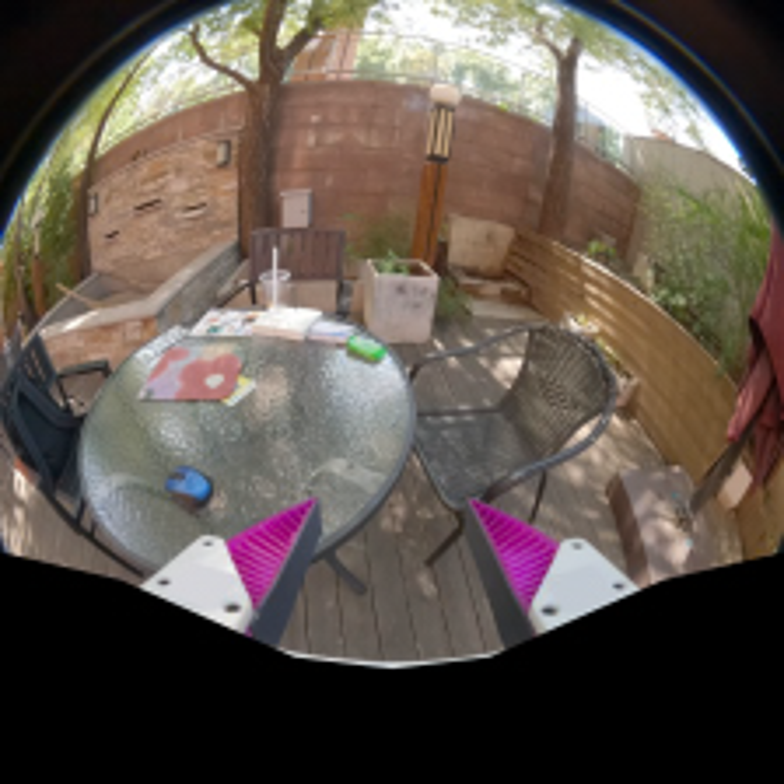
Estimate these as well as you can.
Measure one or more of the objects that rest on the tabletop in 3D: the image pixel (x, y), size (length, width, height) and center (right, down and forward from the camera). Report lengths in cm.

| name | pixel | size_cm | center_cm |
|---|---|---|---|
| blue computer mouse | [183, 484] | [7.8, 4.9, 3.3] | [-30.2, 14.6, 36.5] |

